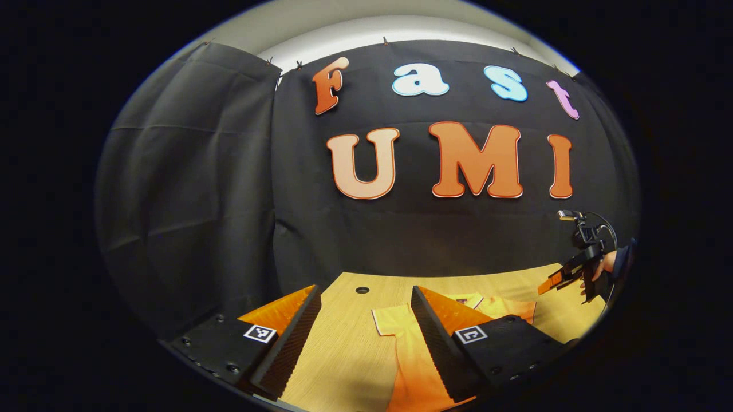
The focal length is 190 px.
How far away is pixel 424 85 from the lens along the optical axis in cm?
59.9

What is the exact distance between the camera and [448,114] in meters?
0.587

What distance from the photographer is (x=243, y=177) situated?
25.59 inches

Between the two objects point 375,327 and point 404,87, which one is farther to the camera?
point 404,87

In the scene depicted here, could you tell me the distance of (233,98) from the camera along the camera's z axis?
0.548 meters

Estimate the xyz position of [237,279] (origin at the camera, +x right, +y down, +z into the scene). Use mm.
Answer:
(-517, 317, 556)

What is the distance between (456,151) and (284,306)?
2.327 feet

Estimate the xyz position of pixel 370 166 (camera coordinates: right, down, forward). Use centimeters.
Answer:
(1.6, -20.8, 74.1)

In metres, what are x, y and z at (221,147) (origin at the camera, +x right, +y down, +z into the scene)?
(-0.605, -0.296, 0.544)

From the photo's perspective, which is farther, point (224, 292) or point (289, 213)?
point (289, 213)

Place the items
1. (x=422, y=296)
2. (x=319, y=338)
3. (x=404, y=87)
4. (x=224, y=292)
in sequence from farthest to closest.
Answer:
1. (x=404, y=87)
2. (x=224, y=292)
3. (x=319, y=338)
4. (x=422, y=296)

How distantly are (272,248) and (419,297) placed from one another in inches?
31.87

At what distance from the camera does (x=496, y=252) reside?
0.617 meters

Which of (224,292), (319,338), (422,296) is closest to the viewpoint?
(422,296)

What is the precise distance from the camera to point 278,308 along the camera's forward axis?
0.099 meters

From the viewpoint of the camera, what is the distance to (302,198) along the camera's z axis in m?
0.798

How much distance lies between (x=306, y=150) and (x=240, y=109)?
449 mm

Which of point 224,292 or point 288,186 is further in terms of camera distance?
point 288,186

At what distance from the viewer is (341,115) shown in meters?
0.762

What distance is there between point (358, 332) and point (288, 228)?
1.988ft

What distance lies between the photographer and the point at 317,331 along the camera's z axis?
38.6 cm

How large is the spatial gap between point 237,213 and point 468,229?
926mm
